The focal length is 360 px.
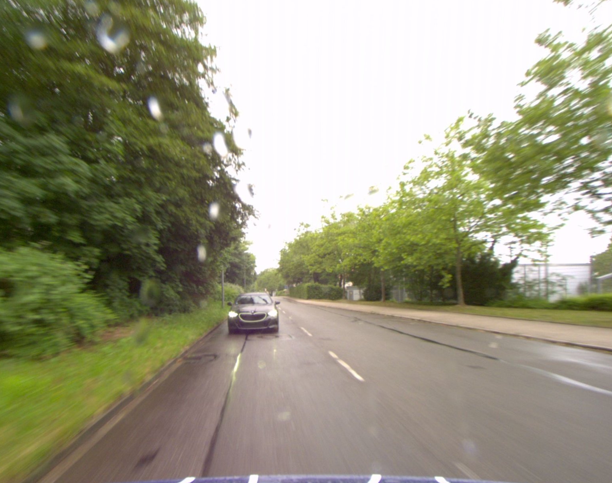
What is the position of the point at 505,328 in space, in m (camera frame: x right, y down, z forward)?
(7.77, 3.55, 15.34)

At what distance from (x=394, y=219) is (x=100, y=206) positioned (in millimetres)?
24464

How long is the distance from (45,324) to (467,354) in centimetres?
952

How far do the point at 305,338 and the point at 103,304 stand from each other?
643 cm

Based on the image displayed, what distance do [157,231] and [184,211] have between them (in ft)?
4.96

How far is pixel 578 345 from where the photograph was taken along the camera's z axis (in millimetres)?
11180

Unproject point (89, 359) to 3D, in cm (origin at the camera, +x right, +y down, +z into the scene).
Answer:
(-433, 233, 645)

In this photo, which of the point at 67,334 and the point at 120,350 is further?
the point at 120,350

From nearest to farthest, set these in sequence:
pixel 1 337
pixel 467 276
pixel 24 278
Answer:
pixel 1 337 → pixel 24 278 → pixel 467 276

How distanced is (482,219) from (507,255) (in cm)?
259

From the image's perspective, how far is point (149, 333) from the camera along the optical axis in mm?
9966

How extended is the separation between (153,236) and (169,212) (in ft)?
4.51

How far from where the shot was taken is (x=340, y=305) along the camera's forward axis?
118ft

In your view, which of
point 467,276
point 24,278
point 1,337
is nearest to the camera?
point 1,337

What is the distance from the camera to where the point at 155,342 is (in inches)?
344

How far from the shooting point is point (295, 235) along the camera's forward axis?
6870 cm

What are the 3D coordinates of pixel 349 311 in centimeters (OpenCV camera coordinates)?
(322, 555, 2872)

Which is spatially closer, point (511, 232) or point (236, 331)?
point (236, 331)

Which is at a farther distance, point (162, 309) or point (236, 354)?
point (162, 309)

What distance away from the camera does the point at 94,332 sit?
7.55 meters

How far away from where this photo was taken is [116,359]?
641cm

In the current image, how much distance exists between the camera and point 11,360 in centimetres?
492

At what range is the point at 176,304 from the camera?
1545 centimetres
